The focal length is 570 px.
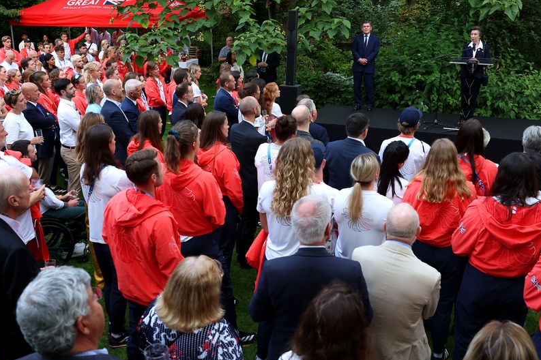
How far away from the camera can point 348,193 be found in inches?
147

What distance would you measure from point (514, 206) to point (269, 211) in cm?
153

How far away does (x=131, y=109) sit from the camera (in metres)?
7.03

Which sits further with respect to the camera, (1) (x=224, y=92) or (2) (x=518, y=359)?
(1) (x=224, y=92)

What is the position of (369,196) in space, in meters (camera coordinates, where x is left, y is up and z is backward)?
(-0.64, -0.11, -3.68)

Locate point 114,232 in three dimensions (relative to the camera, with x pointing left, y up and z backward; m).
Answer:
(0.98, -0.33, -3.52)

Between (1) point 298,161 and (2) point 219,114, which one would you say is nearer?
(1) point 298,161

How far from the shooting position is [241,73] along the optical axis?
29.9ft

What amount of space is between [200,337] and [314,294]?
2.13 ft

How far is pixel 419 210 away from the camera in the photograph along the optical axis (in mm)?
4022

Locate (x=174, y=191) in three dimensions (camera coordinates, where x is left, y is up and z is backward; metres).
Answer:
(0.69, -0.08, -4.10)

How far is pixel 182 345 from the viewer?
244 cm

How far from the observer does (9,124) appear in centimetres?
611

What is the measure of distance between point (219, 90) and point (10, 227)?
480 cm

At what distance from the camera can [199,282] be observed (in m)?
2.43

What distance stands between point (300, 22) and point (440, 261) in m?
6.66

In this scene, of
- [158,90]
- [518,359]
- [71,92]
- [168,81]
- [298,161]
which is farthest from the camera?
[168,81]

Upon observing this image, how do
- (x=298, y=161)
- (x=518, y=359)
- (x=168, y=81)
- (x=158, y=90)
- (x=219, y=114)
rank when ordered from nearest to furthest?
(x=518, y=359)
(x=298, y=161)
(x=219, y=114)
(x=158, y=90)
(x=168, y=81)

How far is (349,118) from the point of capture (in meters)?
4.82

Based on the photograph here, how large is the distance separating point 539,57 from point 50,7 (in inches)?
510

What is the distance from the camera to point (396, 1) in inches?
682

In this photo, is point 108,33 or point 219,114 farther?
point 108,33

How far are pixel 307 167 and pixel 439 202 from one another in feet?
3.11
